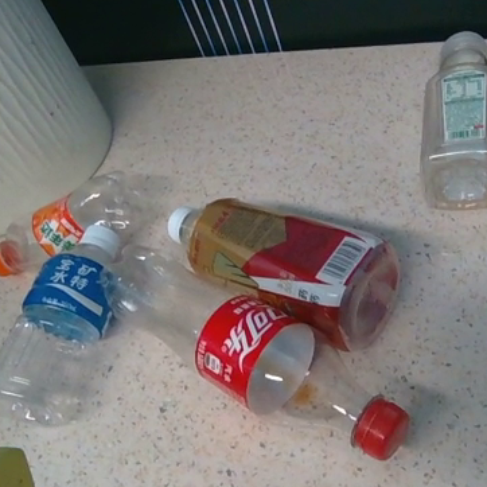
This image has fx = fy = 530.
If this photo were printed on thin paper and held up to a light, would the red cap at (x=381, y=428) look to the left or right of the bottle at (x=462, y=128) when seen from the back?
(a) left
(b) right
b
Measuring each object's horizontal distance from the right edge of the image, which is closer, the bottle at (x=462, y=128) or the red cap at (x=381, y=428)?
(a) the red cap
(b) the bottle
b
